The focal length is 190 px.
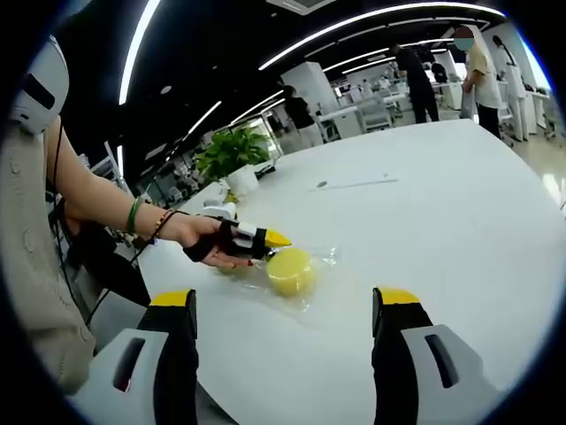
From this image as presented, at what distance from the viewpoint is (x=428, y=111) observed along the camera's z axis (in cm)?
176.2

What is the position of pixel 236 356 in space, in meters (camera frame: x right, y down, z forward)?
(-0.072, 0.222, 0.210)

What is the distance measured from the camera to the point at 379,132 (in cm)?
86.4

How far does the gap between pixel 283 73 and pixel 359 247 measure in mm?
6285

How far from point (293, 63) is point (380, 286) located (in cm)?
609.4

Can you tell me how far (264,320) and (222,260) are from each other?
0.446 feet

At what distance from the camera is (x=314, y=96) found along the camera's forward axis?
4841 millimetres

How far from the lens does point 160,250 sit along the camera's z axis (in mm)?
834

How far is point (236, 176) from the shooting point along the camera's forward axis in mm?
855

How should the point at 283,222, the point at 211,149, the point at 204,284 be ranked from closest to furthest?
the point at 204,284 → the point at 283,222 → the point at 211,149

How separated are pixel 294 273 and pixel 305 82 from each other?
19.602 ft

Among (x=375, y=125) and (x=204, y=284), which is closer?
(x=204, y=284)

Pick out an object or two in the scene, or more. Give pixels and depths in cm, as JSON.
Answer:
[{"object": "potted green plant", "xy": [232, 159], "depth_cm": 81.2}]

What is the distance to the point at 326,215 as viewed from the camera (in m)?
0.437

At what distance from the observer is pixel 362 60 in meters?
4.277

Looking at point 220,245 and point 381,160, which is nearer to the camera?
point 220,245

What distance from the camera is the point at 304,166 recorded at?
87.8 cm

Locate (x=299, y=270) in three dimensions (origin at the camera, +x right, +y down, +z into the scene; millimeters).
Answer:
(22, 93, 271)
